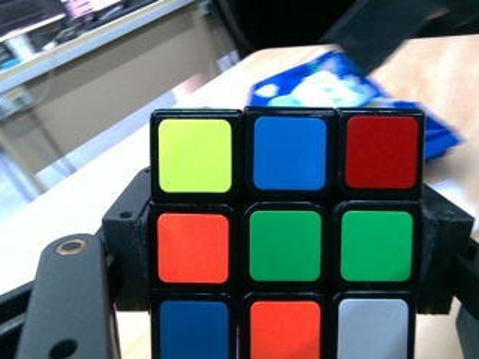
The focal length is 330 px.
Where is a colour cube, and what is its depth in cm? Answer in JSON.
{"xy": [286, 213], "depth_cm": 7.2}
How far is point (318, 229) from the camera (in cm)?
7.2
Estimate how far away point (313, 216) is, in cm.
7.2
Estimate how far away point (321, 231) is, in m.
0.07
